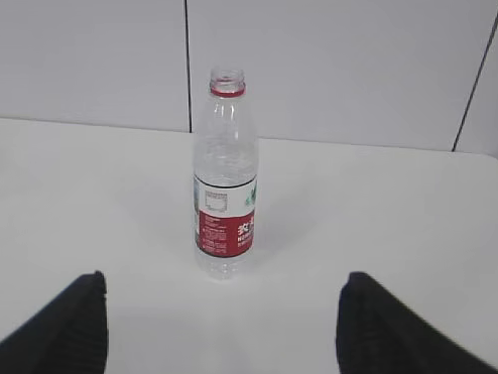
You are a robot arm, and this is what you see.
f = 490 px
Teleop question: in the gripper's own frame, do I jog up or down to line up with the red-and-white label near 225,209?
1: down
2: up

1

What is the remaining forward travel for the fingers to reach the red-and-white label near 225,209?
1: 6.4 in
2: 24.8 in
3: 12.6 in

3

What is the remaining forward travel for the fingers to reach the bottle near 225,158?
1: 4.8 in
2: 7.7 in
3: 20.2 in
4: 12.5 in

4

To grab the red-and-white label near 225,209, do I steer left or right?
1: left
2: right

2

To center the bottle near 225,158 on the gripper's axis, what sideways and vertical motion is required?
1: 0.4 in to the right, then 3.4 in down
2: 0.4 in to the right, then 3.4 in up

1

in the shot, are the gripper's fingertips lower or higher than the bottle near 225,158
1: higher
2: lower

2

